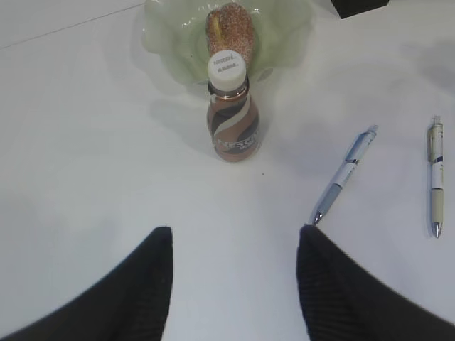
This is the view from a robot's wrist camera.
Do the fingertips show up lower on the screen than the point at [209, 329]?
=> no
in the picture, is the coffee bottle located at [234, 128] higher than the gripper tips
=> yes
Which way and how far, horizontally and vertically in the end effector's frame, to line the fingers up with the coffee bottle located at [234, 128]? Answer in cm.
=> 0.2 right / 2.4 down
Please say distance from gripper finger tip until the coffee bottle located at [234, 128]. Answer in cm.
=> 23.8
